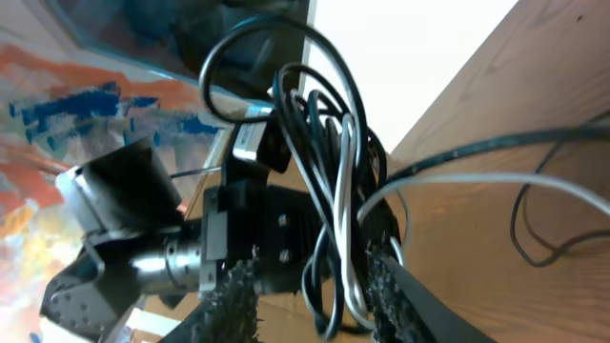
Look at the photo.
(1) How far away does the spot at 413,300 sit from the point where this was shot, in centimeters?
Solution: 6.3 centimeters
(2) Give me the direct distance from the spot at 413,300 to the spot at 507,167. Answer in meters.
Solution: 0.428 meters
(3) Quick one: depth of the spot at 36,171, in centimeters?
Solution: 99.9 centimeters
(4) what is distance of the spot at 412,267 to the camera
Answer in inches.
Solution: 24.2 inches
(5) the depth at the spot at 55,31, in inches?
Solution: 40.8 inches
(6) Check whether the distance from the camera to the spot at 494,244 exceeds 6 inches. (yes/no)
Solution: Yes
